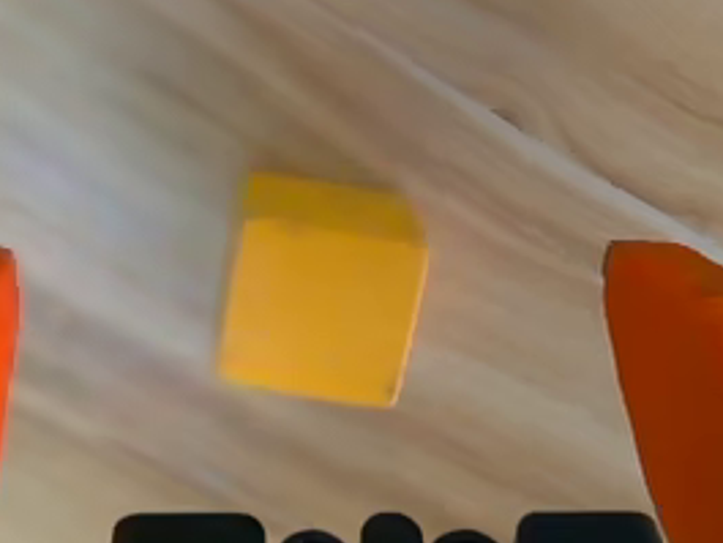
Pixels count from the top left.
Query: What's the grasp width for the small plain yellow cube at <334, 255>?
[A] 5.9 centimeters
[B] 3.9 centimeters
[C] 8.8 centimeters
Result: B
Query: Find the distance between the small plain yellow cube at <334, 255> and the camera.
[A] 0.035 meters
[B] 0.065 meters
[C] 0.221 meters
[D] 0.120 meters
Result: C
